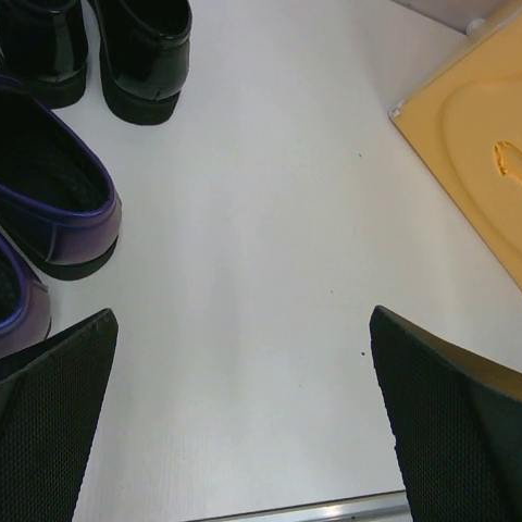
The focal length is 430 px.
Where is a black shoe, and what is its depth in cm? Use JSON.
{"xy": [145, 33], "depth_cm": 34.2}
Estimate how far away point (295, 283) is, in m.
0.453
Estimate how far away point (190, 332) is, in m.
0.392
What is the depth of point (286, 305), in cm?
44.3
